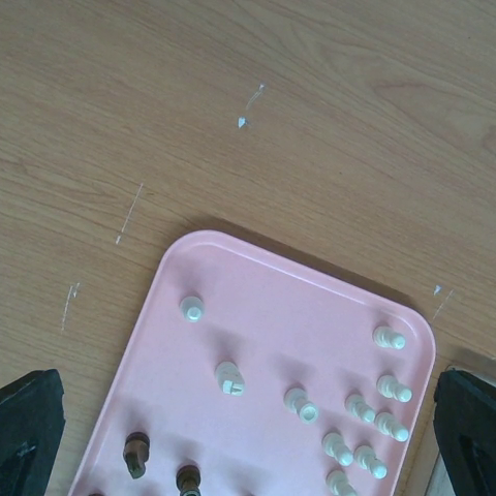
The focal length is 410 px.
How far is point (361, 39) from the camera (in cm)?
32.8
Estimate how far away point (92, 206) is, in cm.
28.3
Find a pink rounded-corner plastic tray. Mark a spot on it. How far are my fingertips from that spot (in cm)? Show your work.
Where the fingertips would meet: at (249, 395), depth ~ 9.5 cm
Pink rounded-corner plastic tray: at (295, 326), depth ~ 30.2 cm
Ahead = object depth - fingertip depth = 30.2 - 9.5 = 20.7 cm
Right of the fingertips ~ 3.6 cm
Down from the fingertips ~ 2.2 cm
Distance = sqrt(ahead**2 + right**2 + down**2) = sqrt(20.7**2 + 3.6**2 + 2.2**2) = 21.1 cm
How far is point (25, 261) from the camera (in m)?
0.27
